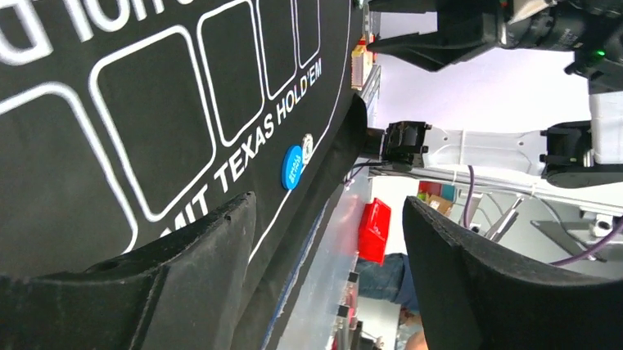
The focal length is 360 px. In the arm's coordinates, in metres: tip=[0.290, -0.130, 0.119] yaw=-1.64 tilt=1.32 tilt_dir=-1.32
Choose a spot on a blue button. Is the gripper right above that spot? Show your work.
Blue button: pixel (291, 168)
Going straight down, the gripper lands at: (125, 163)
Gap right in the picture ≈ 0.188 m
Gap up in the picture ≈ -0.124 m
Picture right, in the arm's axes = (cos(yaw), sin(yaw)) = (cos(-1.64), sin(-1.64)) = (-0.069, -0.998)
Picture up, in the arm's axes = (-sin(yaw), cos(yaw)) = (0.998, -0.069)
Move = gap right * picture right + gap up * picture up = 0.188 * (-0.069, -0.998) + (-0.124) * (0.998, -0.069) = (-0.137, -0.179) m
Target = tip + move = (0.290, -0.130) + (-0.137, -0.179) = (0.153, -0.309) m
Length of the move = sqrt((-0.137)^2 + (-0.179)^2) = 0.225 m
Lined up (within 0.02 m)? 0.225 >= 0.02, so no
